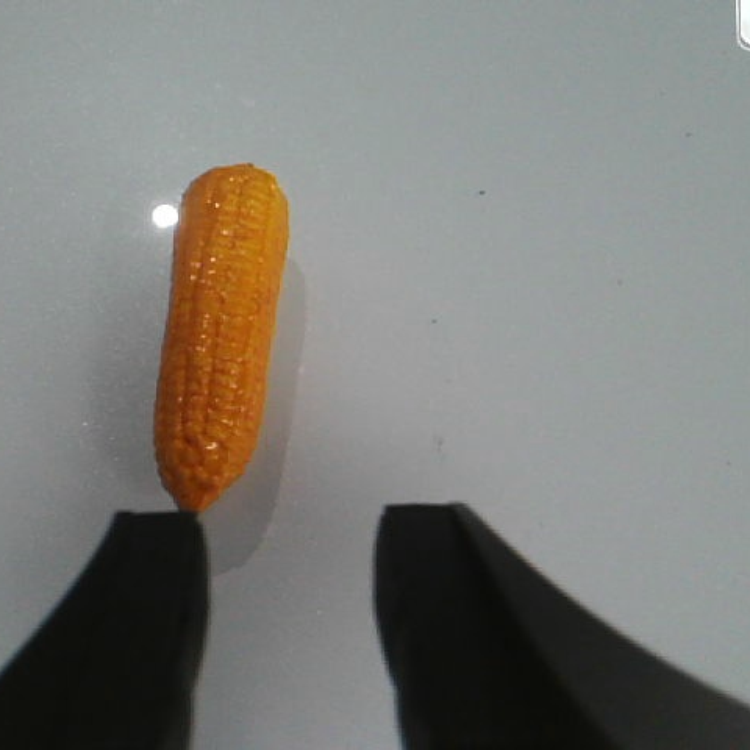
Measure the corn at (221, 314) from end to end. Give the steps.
Actual span ≈ 13.1 cm
Endpoints: (199, 509), (239, 165)
Span in pixels = √((239 − 199)² + (509 − 165)²) = 346 px
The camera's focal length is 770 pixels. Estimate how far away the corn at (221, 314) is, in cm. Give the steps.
Depth = focal length × actual span / span in pixels = 770 × 13.1 / 346 = 29.2 cm
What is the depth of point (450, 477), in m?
0.294
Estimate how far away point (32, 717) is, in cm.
7.4
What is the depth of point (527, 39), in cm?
37.2
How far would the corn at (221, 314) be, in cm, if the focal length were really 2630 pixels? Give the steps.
Depth = focal length × actual span / span in pixels = 2630 × 13.1 / 346 = 99.6 cm
